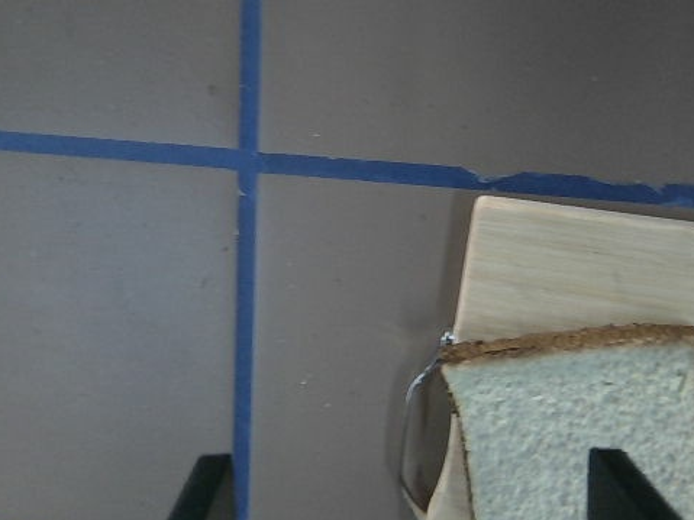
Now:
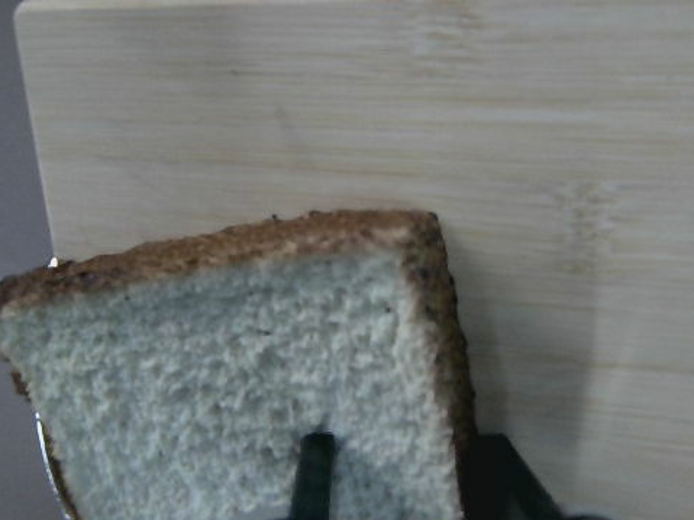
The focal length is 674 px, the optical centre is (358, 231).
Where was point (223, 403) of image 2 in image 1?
[575, 421]
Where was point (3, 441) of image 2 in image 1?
[358, 434]
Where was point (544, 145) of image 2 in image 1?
out of view
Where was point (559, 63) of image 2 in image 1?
out of view
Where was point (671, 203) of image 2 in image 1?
out of view
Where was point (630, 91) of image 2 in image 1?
out of view
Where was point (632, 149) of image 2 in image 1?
out of view
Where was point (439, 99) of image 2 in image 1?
out of view
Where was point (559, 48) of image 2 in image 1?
out of view
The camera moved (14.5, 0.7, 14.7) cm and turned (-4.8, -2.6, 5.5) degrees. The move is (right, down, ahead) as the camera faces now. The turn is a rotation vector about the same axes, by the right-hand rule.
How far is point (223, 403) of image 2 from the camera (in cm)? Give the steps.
Same point in image 1: (575, 421)
Lens distortion: small
Corrected for the turn = (575, 421) rotated by (4.8, 2.6, -5.5) degrees = (619, 341)
Shift in x = 619 - 223 = 396 px
Pixels from centre = 619 - 358 = 261 px
Depth = (focal length * move right - pixels from centre * move ahead) / shift = (674 * 14.5 - 261 * 14.7) / 396 = (9773 - 3836.7) / 396 = 5936.3 / 396 = 15.0 cm
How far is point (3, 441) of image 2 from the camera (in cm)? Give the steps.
Same point in image 1: (358, 434)
Lens distortion: small
Corrected for the turn = (358, 434) rotated by (4.8, 2.6, -5.5) degrees = (405, 372)
Shift in x = 405 - 3 = 402 px
Pixels from centre = 405 - 358 = 47 px
Depth = (focal length * move right - pixels from centre * move ahead) / shift = (674 * 14.5 - 47 * 14.7) / 402 = (9773 - 690.9) / 402 = 9082.1 / 402 = 22.6 cm
